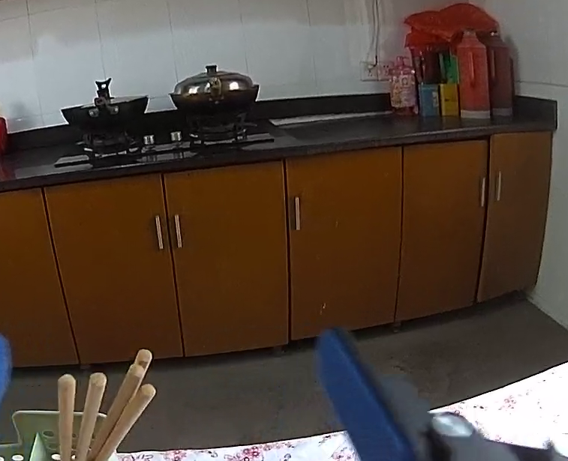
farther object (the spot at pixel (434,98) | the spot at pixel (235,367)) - The spot at pixel (434,98)
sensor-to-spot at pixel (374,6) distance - 1.90m
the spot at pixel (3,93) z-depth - 1.63m
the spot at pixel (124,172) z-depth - 1.32m
